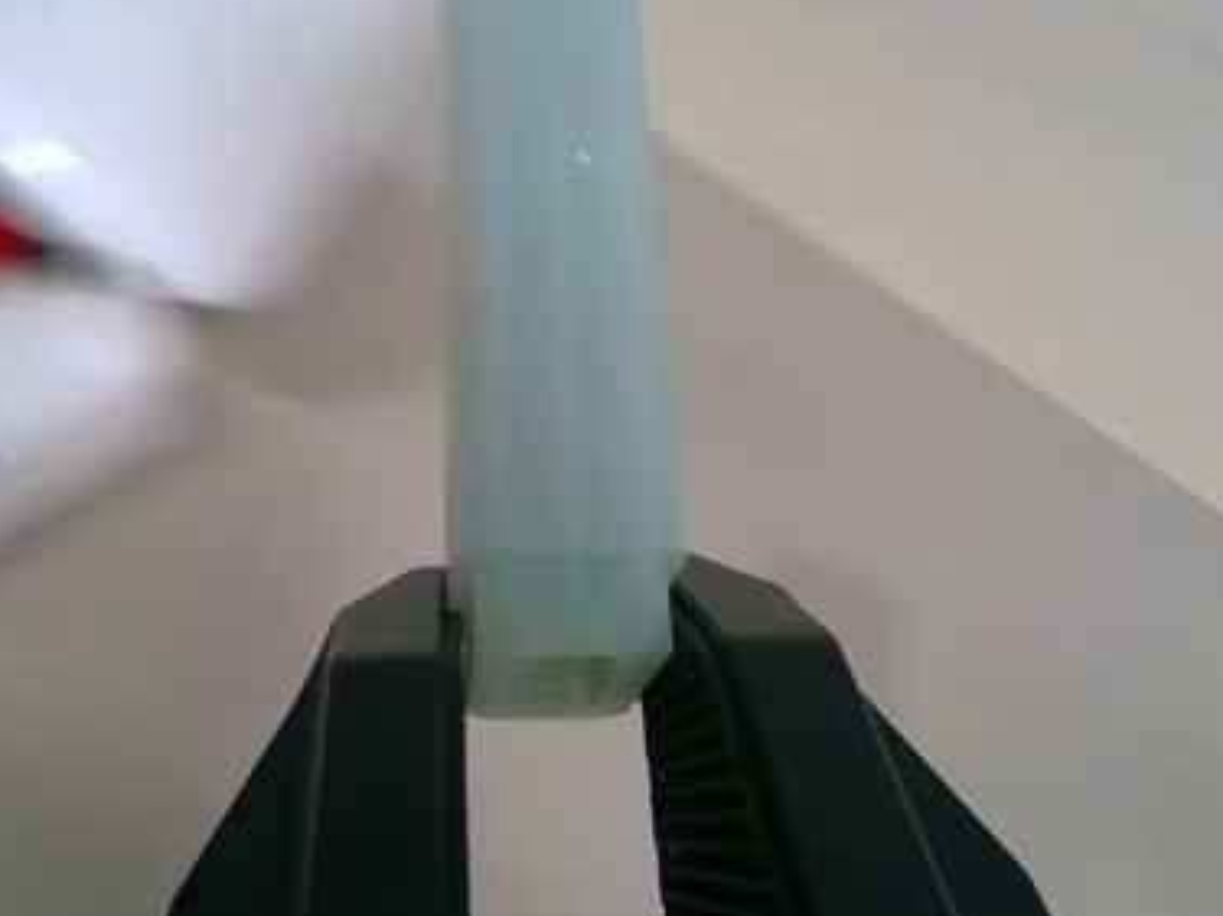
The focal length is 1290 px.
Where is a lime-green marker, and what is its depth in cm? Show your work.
Pixel: (565, 519)
Endpoints: (451, 215), (653, 213)
Size in the image = √((653 - 451)² + (215 - 213)²) = 202 px
Real size ≈ 1.5 cm
Depth = focal length · real size / size in the image = 1290 · 1.5 / 202 = 9.6 cm
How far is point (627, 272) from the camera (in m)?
0.095
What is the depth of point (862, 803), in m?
0.066
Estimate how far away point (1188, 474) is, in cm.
32.1
